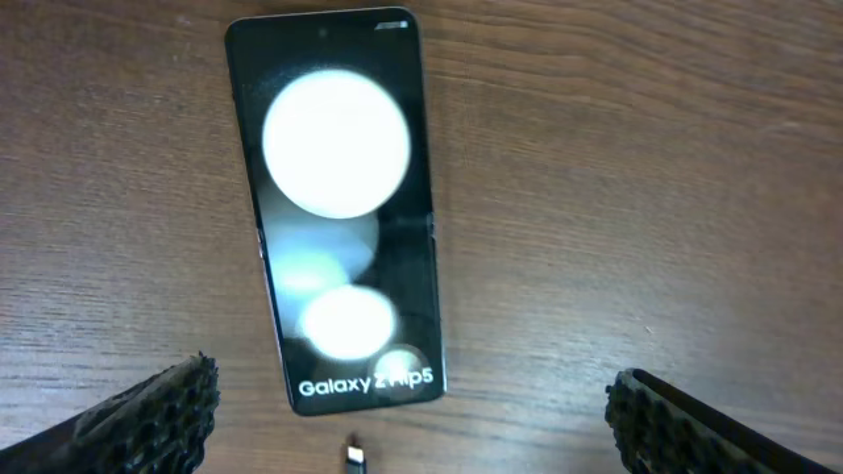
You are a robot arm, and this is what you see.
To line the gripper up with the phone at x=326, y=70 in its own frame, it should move 0.034 meters to the left and 0.059 meters up.
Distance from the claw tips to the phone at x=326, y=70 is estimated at 0.118 meters.
